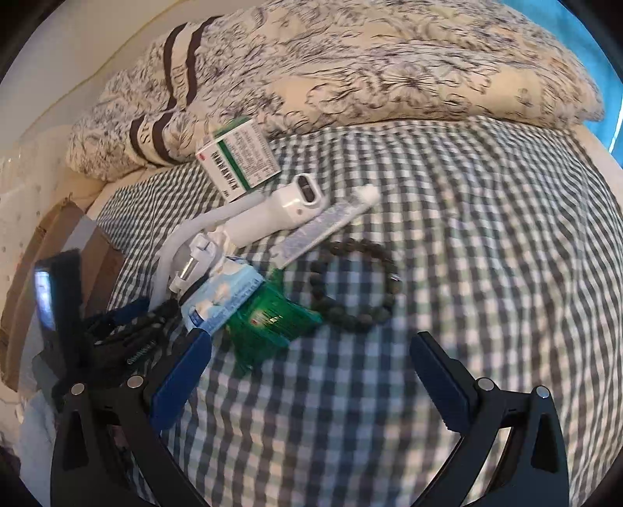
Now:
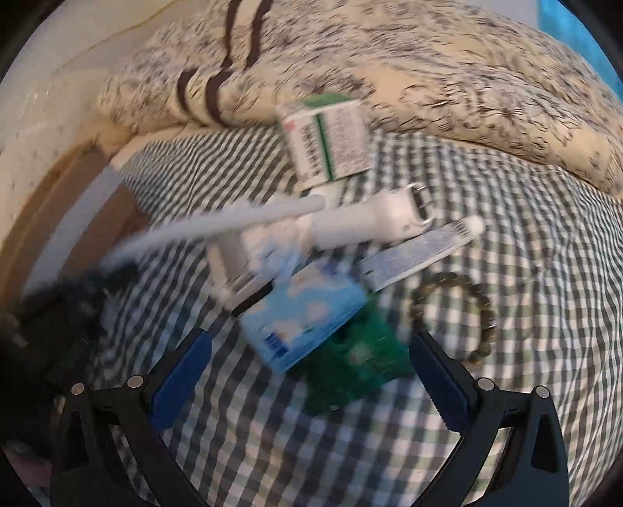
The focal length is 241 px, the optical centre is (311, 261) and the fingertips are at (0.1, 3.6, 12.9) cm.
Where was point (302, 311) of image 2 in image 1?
[213, 291]
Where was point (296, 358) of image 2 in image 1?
[213, 328]
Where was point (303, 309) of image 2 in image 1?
[214, 290]
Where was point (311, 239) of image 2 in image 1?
[231, 240]
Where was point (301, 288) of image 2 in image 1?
[217, 276]
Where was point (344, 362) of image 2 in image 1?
[250, 328]
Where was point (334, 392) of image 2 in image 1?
[249, 355]
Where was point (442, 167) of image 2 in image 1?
[347, 151]
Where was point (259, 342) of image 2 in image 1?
[186, 318]
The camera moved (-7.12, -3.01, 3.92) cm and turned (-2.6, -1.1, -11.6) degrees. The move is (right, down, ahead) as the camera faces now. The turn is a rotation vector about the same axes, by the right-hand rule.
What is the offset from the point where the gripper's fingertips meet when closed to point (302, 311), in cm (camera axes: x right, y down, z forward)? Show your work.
In image 1: (213, 291)
Lens distortion: too large to triangulate
Depth by eye ≈ 14.3 cm
Right of the camera = (x - centre x) · depth / focal length = (302 - 311) · 14.3 / 241 = -0.5 cm
Down from the camera = (y - centre y) · depth / focal length = (311 - 261) · 14.3 / 241 = 3.0 cm
From the fingertips = (right, down, depth) - fingertips = (-0.5, 3.0, 14.3) - (0.1, 3.6, 12.9) = (-0.6, -0.6, 1.4) cm
Would the fingertips close on that exact spot? maybe
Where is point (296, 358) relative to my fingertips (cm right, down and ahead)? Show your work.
In image 1: (213, 328)
Lens distortion: too large to triangulate
Depth by eye ≈ 13.2 cm
Right of the camera ≈ -0.8 cm
Down from the camera ≈ 5.6 cm
From the fingertips = (right, down, depth) - fingertips = (-0.8, 5.6, 13.2) - (0.1, 3.6, 12.9) = (-0.9, 2.0, 0.3) cm
Would the fingertips close on that exact spot? no
